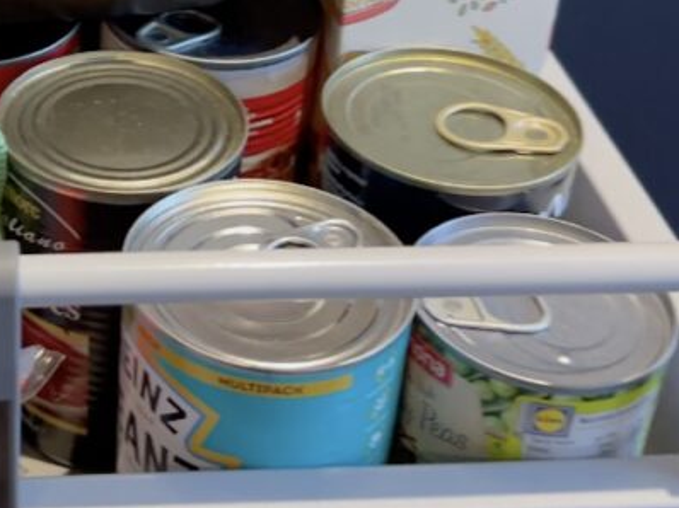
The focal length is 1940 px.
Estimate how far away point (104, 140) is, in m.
0.57
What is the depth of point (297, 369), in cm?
50.7
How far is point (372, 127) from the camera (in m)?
0.59
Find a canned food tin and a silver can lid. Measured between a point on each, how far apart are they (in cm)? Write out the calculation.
Canned food tin: pixel (96, 202), depth: about 55.5 cm
Silver can lid: pixel (270, 319), depth: about 53.5 cm
Gap in the image plane: about 5.7 cm
Depth gap = 55.5 - 53.5 = 2.0 cm
Distance = sqrt(gap in the image plane^2 + depth gap^2) = sqrt(5.7^2 + 2.0^2) = 6.0 cm
